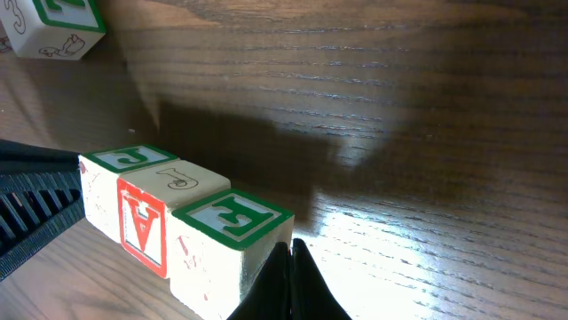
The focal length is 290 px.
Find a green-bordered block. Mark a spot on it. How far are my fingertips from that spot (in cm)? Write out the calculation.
Where the fingertips would meet: pixel (280, 264), depth ≈ 9.5 cm
Green-bordered block: pixel (107, 164), depth ≈ 11.3 cm
Ahead = object depth − fingertip depth = 11.3 − 9.5 = 1.8 cm
Right of the fingertips ≈ -6.8 cm
Down from the fingertips ≈ -3.2 cm
Distance = √(ahead² + right² + down²) = √(1.8² + (-6.8)² + (-3.2)²) = 7.7 cm
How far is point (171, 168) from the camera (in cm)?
11.7
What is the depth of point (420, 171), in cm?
9.6
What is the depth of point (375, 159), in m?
0.102
